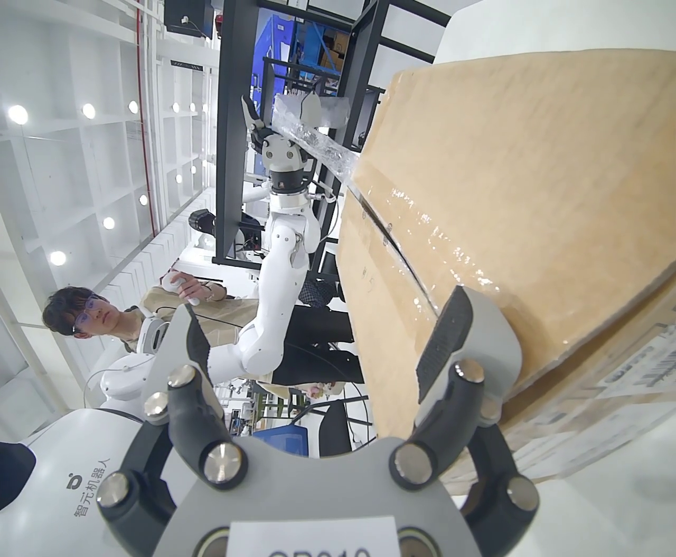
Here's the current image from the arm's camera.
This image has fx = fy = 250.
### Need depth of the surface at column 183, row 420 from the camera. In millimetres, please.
65 millimetres

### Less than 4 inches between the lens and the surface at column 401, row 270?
no

